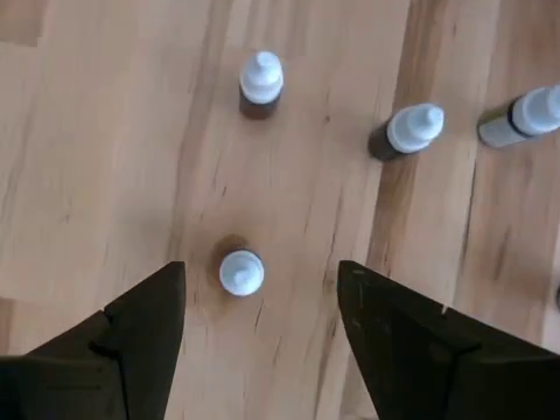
the small bottle at pixel [548, 105] distance (gripper tips) (cm):
13.6
gripper tip distance to the white cap at pixel [240, 270] (cm):
4.4
